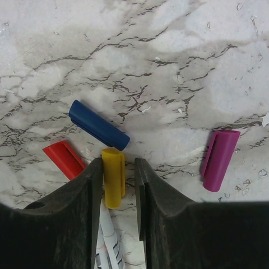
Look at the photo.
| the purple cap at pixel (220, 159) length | 41 millimeters. |
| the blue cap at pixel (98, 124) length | 42 millimeters. |
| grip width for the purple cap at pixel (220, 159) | 15 millimeters. |
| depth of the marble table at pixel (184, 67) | 133 millimeters. |
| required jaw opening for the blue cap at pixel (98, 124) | 13 millimeters. |
